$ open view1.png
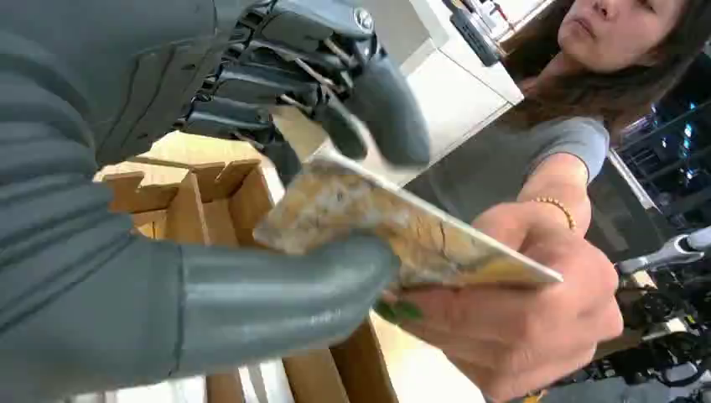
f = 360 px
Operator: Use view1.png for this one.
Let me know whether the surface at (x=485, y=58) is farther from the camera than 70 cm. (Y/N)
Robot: N
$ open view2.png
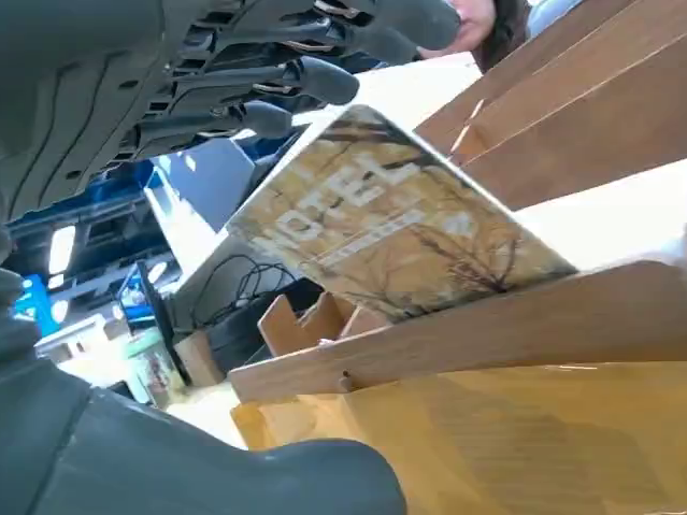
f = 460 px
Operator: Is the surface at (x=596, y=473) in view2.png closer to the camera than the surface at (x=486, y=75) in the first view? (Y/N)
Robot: Y
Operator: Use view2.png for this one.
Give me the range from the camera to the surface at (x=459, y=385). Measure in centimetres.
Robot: 10
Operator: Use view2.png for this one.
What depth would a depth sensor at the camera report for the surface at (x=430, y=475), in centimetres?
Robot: 12
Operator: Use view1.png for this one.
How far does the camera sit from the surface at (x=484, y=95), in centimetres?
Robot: 46
